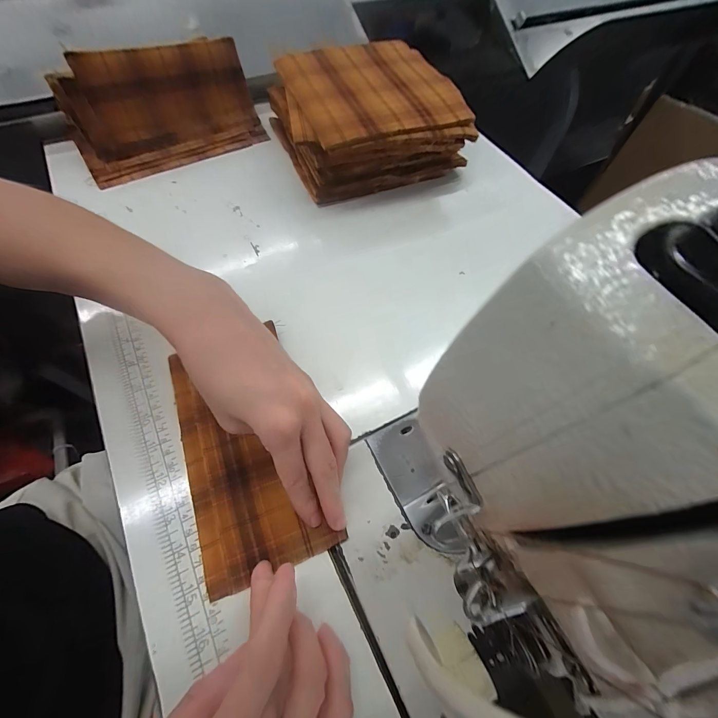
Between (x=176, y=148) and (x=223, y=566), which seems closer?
(x=223, y=566)

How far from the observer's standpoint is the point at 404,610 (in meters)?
0.203

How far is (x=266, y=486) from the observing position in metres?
0.233

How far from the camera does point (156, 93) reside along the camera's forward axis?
387 millimetres

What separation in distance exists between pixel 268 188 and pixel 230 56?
0.186m

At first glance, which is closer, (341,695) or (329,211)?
(341,695)

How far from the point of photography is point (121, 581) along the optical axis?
327 millimetres

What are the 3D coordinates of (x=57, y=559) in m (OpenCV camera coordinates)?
(-0.330, 0.219, 0.362)

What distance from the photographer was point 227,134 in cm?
44.0

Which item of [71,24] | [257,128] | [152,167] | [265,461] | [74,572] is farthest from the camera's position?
[71,24]

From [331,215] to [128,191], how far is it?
0.237m

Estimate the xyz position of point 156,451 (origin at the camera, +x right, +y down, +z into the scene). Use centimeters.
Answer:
(-14.9, 6.8, 24.3)

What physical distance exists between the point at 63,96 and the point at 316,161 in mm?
288

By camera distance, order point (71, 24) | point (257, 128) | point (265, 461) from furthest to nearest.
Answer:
point (71, 24) → point (257, 128) → point (265, 461)

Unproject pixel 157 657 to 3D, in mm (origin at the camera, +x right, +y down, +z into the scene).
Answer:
(-115, 171, 189)

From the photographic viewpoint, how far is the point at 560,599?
82mm

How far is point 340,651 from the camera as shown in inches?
6.95

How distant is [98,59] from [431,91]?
36.3 centimetres

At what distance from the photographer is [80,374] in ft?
2.844

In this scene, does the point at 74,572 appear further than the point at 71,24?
No

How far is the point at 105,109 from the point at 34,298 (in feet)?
1.976

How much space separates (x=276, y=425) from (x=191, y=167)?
1.298ft

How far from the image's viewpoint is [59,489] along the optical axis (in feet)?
1.215
